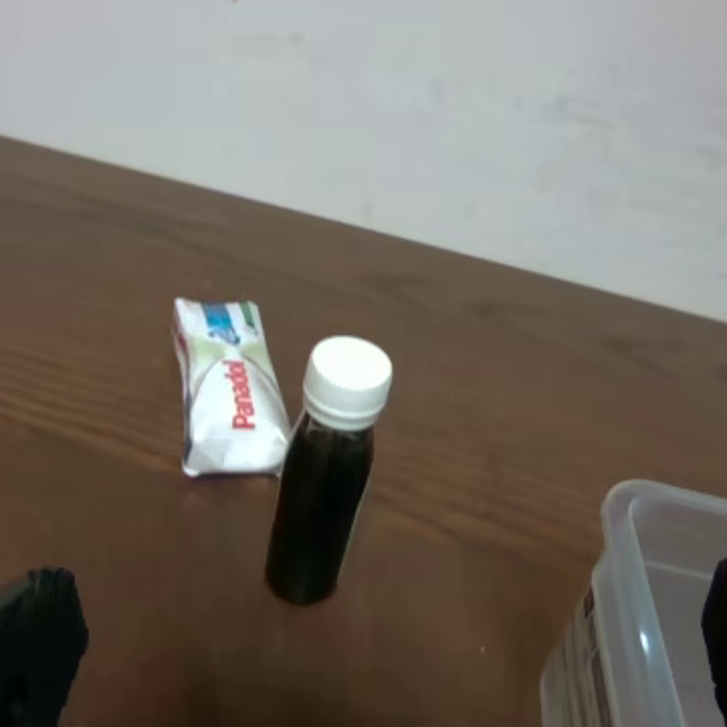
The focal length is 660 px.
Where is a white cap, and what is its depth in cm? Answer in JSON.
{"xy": [348, 370], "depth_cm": 22.2}
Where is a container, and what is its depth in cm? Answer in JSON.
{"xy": [627, 669], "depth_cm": 16.1}
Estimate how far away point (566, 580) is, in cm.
31.5
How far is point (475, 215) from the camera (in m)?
0.581
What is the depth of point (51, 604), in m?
0.087
